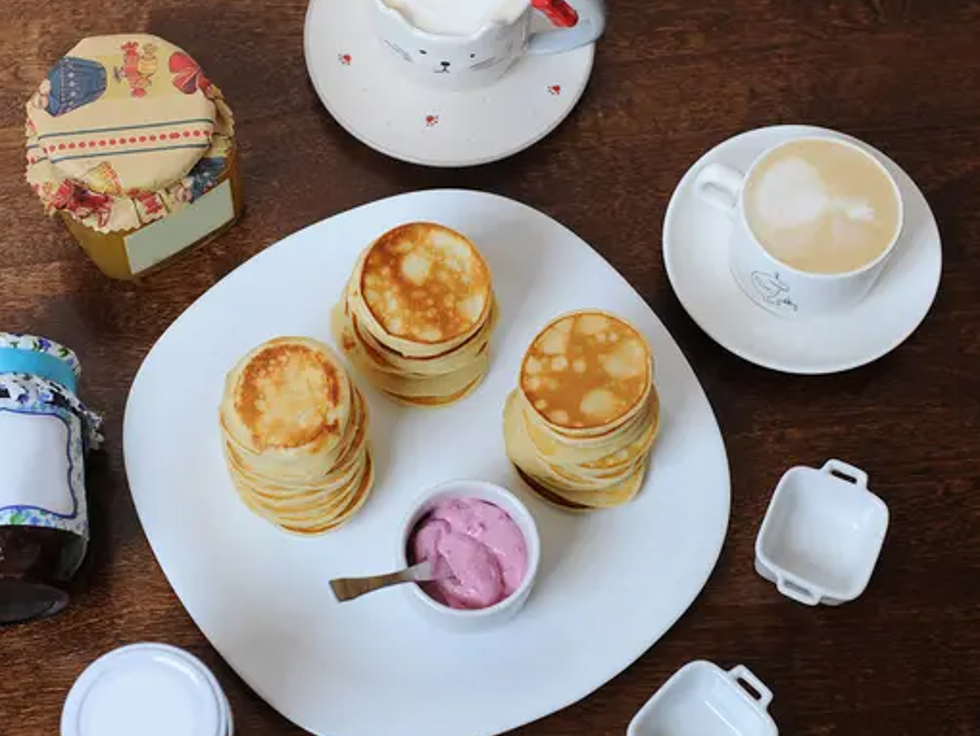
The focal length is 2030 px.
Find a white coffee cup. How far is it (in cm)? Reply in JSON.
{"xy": [492, 29], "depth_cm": 97.5}
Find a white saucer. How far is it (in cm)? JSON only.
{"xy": [425, 108], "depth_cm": 101.5}
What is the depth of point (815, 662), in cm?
93.7
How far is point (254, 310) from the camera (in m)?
0.990
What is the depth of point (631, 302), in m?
0.991
